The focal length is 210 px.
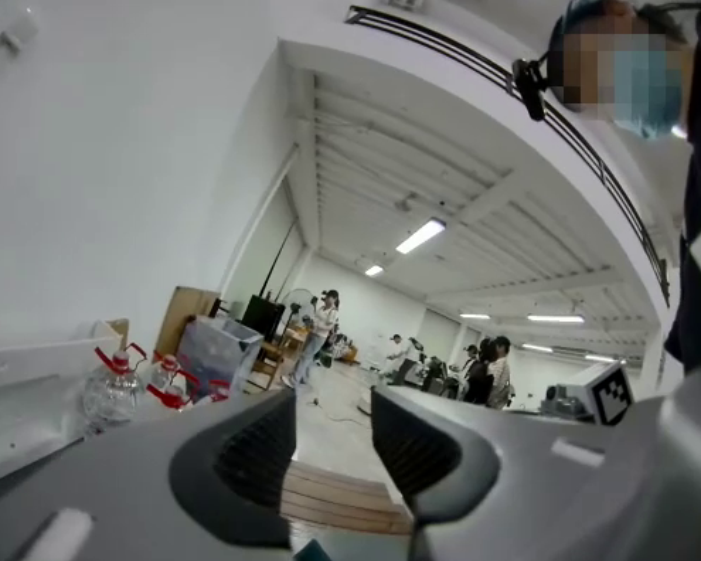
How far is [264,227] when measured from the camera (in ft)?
8.570

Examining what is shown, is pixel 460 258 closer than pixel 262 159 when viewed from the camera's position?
No

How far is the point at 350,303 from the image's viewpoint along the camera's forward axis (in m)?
4.738

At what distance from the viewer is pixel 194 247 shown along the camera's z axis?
47.15 inches

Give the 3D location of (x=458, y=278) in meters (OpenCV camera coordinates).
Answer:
(2.206, -0.050, 4.177)

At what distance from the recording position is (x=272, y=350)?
6.613 ft

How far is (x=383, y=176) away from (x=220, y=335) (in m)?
2.342

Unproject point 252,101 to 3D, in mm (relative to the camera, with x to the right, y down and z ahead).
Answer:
(-614, -1178, 1076)

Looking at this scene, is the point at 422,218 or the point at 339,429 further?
the point at 422,218

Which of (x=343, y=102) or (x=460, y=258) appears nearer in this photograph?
(x=343, y=102)

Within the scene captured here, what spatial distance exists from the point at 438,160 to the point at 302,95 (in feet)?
4.341

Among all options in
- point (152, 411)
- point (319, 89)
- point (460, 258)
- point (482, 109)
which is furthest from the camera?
point (460, 258)

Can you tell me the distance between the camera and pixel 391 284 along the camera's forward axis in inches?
198.91

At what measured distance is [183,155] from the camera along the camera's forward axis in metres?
0.799

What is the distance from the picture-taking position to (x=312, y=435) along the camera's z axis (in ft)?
5.867

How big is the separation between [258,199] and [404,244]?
2118mm

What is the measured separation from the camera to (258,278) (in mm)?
3166

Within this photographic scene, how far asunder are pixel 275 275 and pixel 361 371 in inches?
108.73

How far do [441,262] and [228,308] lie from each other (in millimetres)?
3592

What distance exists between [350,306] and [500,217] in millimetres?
3363

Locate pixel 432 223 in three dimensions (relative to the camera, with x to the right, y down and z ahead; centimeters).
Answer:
(90.1, -62.8, 224.9)

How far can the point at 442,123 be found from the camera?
1.452m

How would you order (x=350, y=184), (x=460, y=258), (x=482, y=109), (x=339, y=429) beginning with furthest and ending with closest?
(x=460, y=258)
(x=350, y=184)
(x=339, y=429)
(x=482, y=109)
